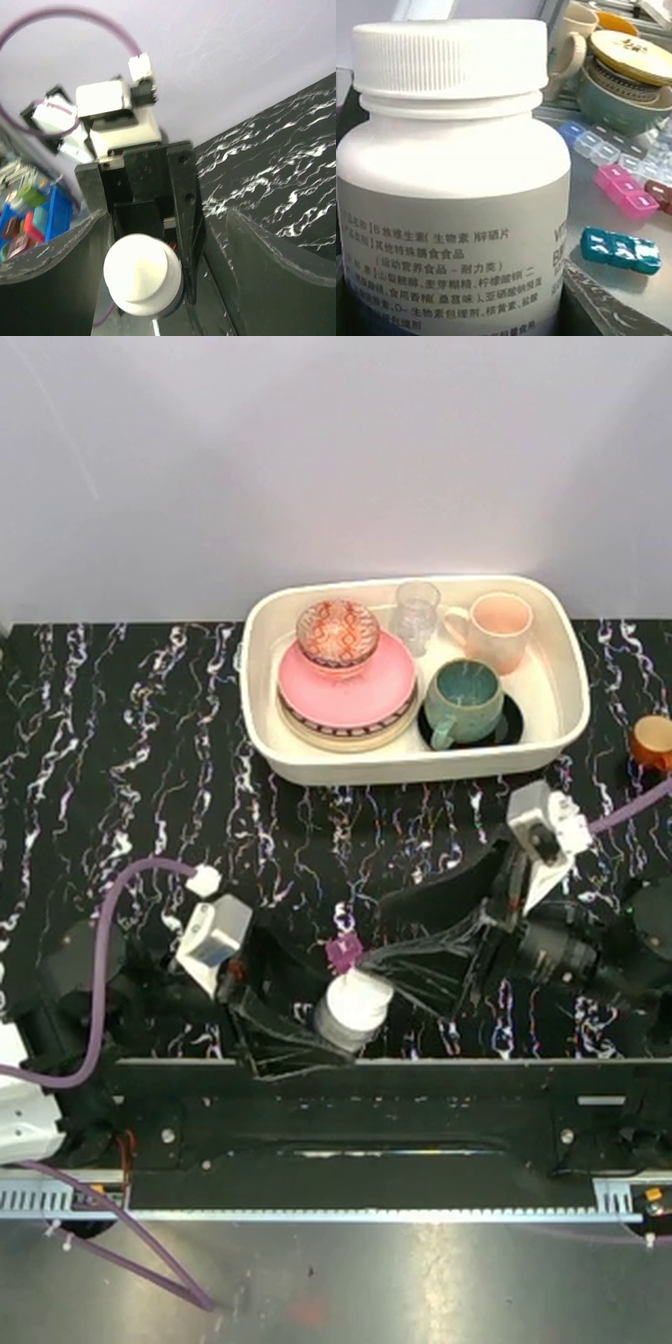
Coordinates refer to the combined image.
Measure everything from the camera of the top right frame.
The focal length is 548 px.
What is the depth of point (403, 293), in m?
0.105
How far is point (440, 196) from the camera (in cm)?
9.6
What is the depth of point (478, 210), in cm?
9.8
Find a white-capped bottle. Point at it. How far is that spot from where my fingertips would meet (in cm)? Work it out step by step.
Where the fingertips would meet: at (452, 272), depth ≈ 14.9 cm
White-capped bottle: at (451, 224), depth ≈ 9.8 cm
Ahead = object depth - fingertip depth = 9.8 - 14.9 = -5.1 cm
Right of the fingertips ≈ 0.0 cm
Down from the fingertips ≈ -1.5 cm
Distance = √(ahead² + right² + down²) = √((-5.1)² + 0.0² + (-1.5)²) = 5.3 cm
